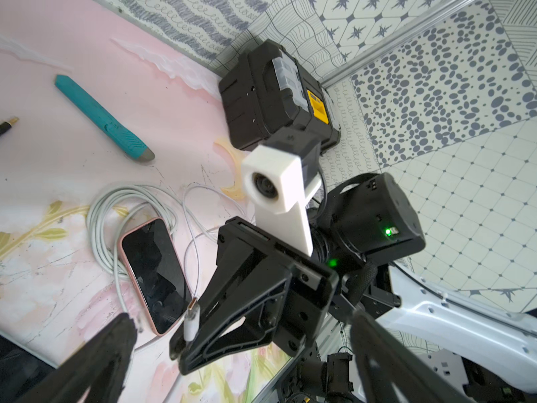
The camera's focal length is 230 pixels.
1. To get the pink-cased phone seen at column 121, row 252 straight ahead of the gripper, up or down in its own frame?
down
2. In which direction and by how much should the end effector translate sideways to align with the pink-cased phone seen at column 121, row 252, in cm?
15.6 cm to the left
